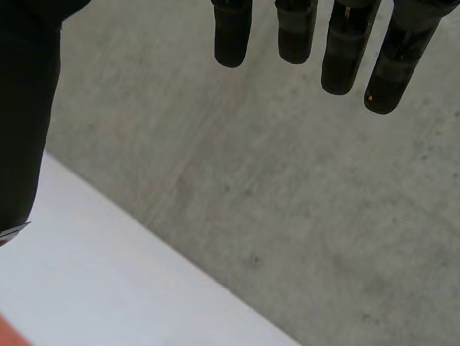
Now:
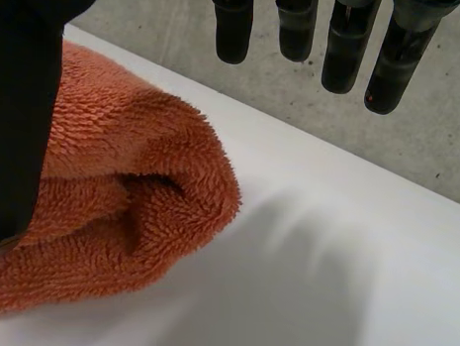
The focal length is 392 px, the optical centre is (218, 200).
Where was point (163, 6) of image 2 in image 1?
[157, 189]
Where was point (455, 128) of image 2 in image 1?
[340, 324]
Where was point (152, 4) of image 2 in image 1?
[149, 185]
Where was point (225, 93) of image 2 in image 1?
[192, 262]
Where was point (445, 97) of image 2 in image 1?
[336, 304]
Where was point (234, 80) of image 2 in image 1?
[201, 255]
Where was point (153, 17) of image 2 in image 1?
[148, 193]
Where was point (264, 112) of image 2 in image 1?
[219, 282]
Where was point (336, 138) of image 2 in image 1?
[266, 312]
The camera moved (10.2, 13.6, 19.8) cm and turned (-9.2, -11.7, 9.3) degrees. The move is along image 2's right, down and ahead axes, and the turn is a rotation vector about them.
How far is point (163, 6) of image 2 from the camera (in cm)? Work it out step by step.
Match in image 1: (157, 189)
Lens distortion: small
Corrected for the turn = (157, 189) rotated by (9.2, 11.7, -9.3) degrees = (231, 129)
Disparity in y = 129 - 6 = 123 px
Pixels from centre = 129 - 200 = -71 px
Depth = (focal length × move down - pixels from centre × move ahead) / disparity = (392 × 13.6 - (-71) × 19.8) / 123 = (5331.2 - (-1405.8)) / 123 = 6737 / 123 = 54.8 cm
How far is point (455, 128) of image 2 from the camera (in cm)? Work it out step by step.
Match in image 1: (340, 324)
Lens distortion: small
Corrected for the turn = (340, 324) rotated by (9.2, 11.7, -9.3) degrees = (444, 237)
Disparity in y = 237 - 128 = 109 px
Pixels from centre = 237 - 200 = 37 px
Depth = (focal length × move down - pixels from centre × move ahead) / disparity = (392 × 13.6 - 37 × 19.8) / 109 = (5331.2 - 732.6) / 109 = 4598.6 / 109 = 42.2 cm
